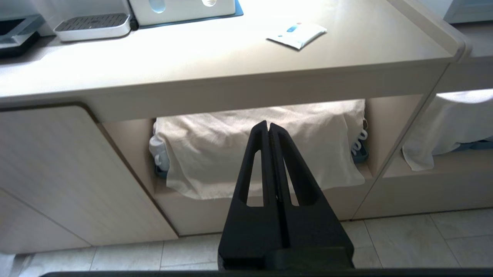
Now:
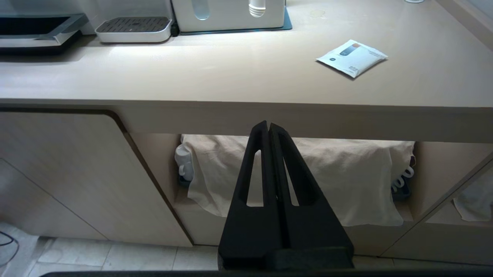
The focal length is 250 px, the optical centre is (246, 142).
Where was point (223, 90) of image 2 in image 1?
[186, 71]
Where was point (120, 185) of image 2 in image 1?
[98, 180]
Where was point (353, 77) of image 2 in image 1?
[299, 48]
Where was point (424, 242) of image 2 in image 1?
[386, 198]
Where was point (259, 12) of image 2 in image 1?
[211, 1]
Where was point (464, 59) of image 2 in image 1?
[388, 26]
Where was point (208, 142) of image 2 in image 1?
[179, 131]
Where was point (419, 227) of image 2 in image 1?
[379, 183]
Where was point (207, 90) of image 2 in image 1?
[170, 72]
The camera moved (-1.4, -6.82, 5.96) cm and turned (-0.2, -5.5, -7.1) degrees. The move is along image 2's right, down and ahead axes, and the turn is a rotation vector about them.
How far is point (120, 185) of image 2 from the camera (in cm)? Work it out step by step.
Same point in image 1: (98, 180)
Lens distortion: small
Corrected for the turn = (98, 180) rotated by (0.2, 5.5, 7.1) degrees = (126, 161)
Shift in y = 161 - 185 = -24 px
Pixels from centre = 161 - 142 = 19 px
Depth = (focal length * move down - pixels from centre * move ahead) / shift = (250 * (-6.82) - 19 * 5.96) / (-24) = (-1705 - 113.24) / (-24) = -1818.24 / (-24) = 75.8 cm
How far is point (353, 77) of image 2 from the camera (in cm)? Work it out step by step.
Same point in image 1: (299, 48)
Lens distortion: small
Corrected for the turn = (299, 48) rotated by (0.2, 5.5, 7.1) degrees = (336, 53)
Shift in y = 53 - 77 = -24 px
Pixels from centre = 53 - 142 = -89 px
Depth = (focal length * move down - pixels from centre * move ahead) / shift = (250 * (-6.82) - (-89) * 5.96) / (-24) = (-1705 - (-530.44)) / (-24) = -1174.56 / (-24) = 48.9 cm
